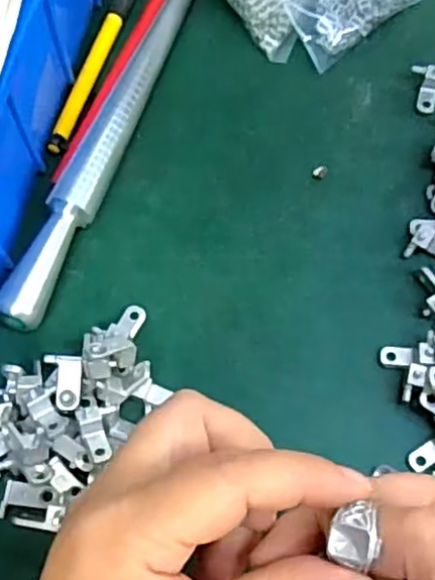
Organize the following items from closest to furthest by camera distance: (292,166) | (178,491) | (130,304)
(178,491) → (130,304) → (292,166)

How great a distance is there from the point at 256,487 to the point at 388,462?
0.130m

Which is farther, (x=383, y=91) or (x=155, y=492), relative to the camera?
(x=383, y=91)

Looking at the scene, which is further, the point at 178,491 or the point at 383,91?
the point at 383,91

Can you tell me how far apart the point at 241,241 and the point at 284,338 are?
5.4 centimetres

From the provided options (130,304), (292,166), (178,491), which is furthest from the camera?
(292,166)

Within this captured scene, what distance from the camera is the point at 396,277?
0.327m

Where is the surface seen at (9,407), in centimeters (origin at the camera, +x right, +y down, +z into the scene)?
(-8.9, 5.0, 28.4)

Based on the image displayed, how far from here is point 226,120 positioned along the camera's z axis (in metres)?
0.365

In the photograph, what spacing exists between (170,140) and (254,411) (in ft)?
0.495

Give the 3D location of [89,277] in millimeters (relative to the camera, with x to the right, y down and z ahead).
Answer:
(-62, -6, 326)

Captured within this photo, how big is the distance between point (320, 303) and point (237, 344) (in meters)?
0.044

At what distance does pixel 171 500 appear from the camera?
6.85 inches

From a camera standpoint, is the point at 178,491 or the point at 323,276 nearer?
the point at 178,491

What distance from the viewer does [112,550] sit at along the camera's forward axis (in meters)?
0.169

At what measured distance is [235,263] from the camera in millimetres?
327

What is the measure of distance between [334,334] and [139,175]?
0.127 m

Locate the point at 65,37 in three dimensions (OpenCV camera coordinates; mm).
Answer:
(-77, -127, 352)

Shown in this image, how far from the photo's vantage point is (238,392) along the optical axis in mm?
299

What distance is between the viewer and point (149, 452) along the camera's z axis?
0.197 metres

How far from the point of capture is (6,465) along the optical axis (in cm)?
28.1

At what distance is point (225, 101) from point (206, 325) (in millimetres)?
130

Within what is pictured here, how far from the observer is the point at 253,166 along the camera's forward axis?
1.154ft
